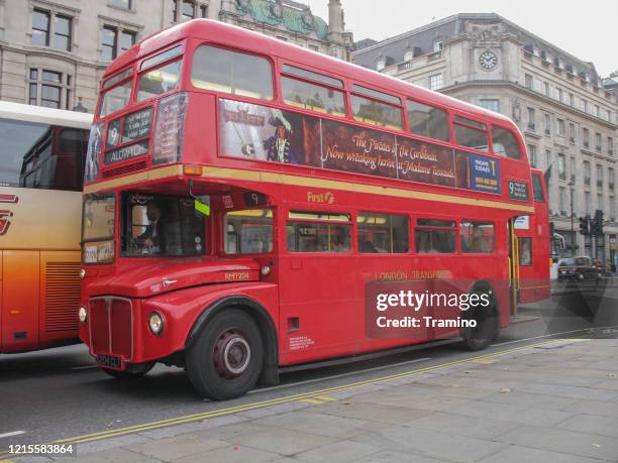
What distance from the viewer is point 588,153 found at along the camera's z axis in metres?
65.8

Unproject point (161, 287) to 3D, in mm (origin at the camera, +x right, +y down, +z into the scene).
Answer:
(-1690, 646, 7016)

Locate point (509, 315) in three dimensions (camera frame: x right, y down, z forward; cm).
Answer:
(407, 170, 1247)

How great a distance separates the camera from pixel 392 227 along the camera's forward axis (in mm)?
9805

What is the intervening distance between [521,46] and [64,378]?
55.7 meters

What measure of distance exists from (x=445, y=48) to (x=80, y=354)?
51.7 metres

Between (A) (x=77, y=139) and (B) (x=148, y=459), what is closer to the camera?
(B) (x=148, y=459)

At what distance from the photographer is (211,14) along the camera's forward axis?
36.0 metres

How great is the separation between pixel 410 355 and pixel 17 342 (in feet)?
21.1

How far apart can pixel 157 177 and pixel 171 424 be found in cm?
285

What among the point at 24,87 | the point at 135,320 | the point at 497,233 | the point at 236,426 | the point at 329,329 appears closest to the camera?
the point at 236,426

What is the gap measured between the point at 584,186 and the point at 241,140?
64.5 meters

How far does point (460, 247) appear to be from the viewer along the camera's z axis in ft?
36.9

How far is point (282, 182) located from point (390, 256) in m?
2.56

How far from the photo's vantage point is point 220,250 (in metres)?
8.52

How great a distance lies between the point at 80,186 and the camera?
977 centimetres

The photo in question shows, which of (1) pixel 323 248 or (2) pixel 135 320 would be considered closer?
(2) pixel 135 320

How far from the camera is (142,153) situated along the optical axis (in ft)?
24.8

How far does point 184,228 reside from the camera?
841 centimetres

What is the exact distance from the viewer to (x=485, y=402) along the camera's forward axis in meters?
6.57

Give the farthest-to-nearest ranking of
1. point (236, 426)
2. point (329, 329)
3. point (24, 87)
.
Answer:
1. point (24, 87)
2. point (329, 329)
3. point (236, 426)

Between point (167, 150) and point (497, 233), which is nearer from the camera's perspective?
point (167, 150)

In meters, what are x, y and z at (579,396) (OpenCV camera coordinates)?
(2.94, 1.80, 6.69)
